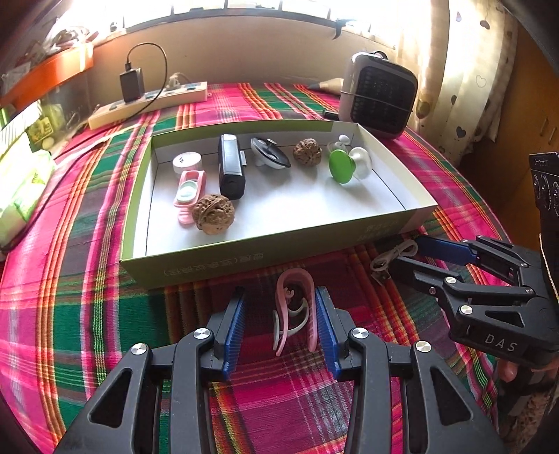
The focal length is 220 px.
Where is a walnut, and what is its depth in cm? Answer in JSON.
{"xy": [214, 210], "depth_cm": 13.2}
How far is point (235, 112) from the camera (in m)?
0.284
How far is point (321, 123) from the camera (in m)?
0.218
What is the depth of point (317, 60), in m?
0.447
